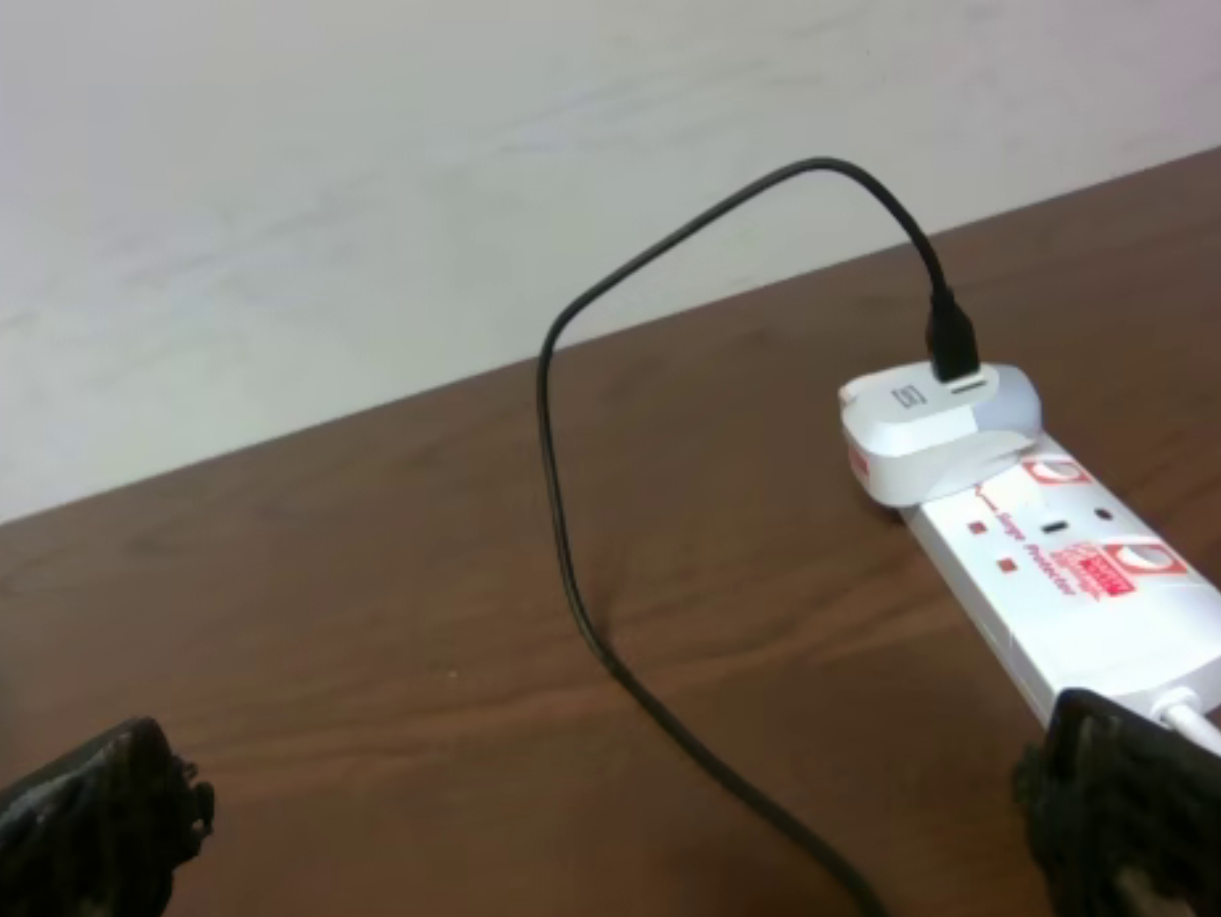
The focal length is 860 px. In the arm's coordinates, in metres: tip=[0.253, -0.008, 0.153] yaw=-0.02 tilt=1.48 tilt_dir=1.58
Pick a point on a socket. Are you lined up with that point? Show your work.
Socket: pixel (1061, 540)
Spot straight below the gripper: below the picture
Error right in the picture ≈ 0.127 m
Error up in the picture ≈ 0.176 m
Picture right, in the arm's axes = (cos(yaw), sin(yaw)) = (cos(-0.02), sin(-0.02)) = (1.000, -0.020)
Picture up, in the arm's axes = (-sin(yaw), cos(yaw)) = (0.020, 1.000)
Move = error right × picture right + error up × picture up = 0.127 × (1.000, -0.020) + 0.176 × (0.020, 1.000) = (0.131, 0.173) m
Target = tip + move = (0.253, -0.008) + (0.131, 0.173) = (0.384, 0.165) m
Length of the move = √(0.131² + 0.173²) = 0.217 m
Lined up (within 0.02 m)? 0.217 ≥ 0.02, so no
